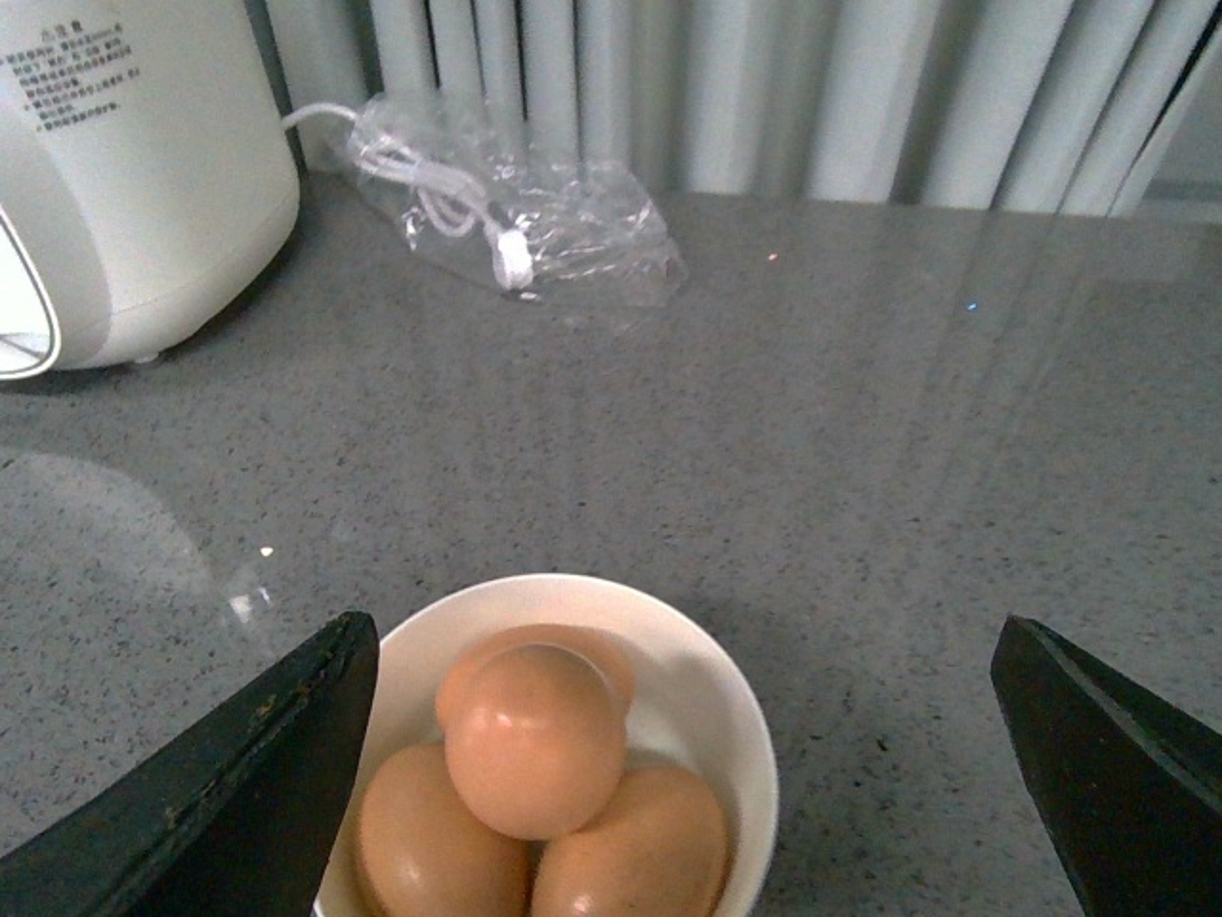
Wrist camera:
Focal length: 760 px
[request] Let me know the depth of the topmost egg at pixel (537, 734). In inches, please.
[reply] I'd say 6.5 inches.
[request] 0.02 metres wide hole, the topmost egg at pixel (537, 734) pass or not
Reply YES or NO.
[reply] NO
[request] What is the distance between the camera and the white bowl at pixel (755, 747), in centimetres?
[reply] That's 19.7 centimetres.
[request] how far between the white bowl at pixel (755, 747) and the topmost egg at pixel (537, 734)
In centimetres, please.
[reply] It comes to 6.4 centimetres.
